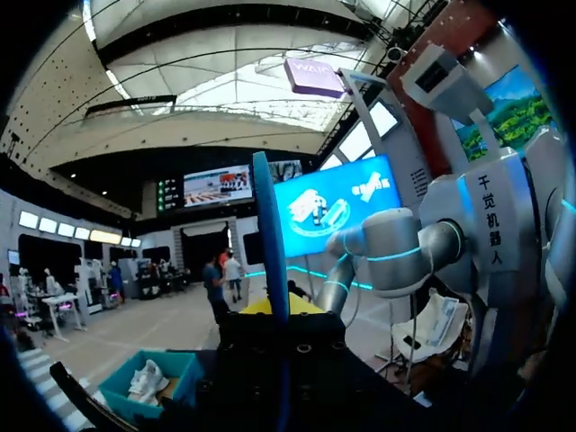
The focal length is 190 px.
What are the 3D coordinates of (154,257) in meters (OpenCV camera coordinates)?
(-4.780, 1.352, 5.620)

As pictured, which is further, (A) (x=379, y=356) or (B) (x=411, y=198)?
(B) (x=411, y=198)

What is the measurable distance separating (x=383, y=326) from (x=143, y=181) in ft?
25.98

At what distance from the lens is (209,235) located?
20.781ft

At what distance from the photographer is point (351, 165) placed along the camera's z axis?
139.8 centimetres

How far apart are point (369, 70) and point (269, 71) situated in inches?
99.91

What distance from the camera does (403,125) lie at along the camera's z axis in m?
2.09

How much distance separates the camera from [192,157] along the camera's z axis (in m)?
5.66

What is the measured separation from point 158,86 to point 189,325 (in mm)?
5759

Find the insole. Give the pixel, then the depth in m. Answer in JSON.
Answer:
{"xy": [270, 243], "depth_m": 0.074}

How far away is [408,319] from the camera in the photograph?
4.979 ft

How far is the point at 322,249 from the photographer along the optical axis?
1.47 meters

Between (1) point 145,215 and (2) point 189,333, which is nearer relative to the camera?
(2) point 189,333

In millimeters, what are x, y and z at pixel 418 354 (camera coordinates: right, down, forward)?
(895, 901, 804)

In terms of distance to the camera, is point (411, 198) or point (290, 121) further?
point (290, 121)

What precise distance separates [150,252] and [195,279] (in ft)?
6.56

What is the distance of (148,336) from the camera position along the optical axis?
7.614ft

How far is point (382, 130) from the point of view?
2.46 m
